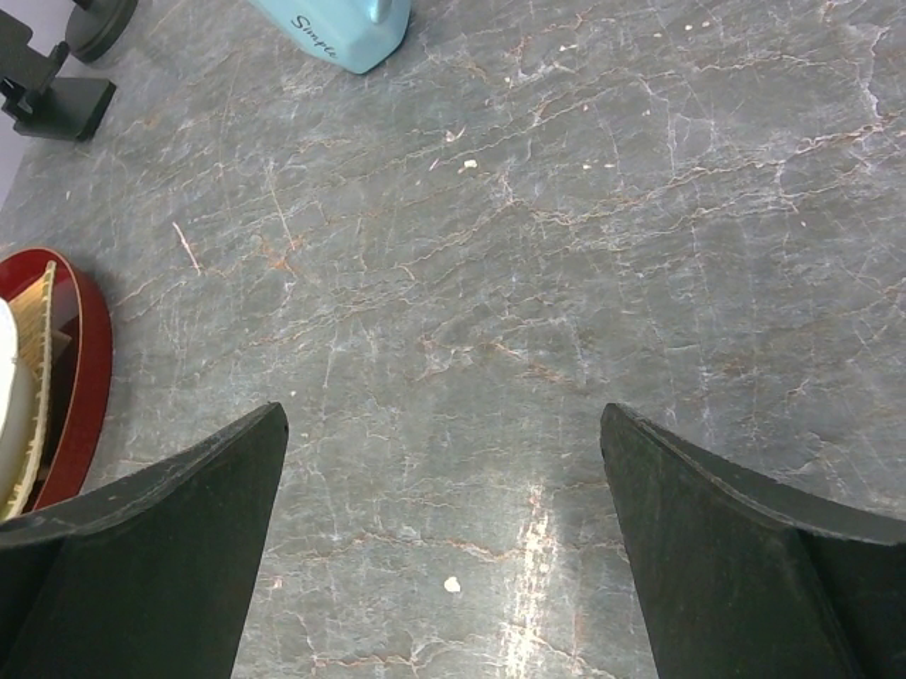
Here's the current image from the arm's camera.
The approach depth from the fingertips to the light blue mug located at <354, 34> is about 26.0cm.
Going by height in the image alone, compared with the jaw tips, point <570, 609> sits lower.
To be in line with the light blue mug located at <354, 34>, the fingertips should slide 5.2cm to the left.
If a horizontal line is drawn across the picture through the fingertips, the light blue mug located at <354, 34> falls above it.
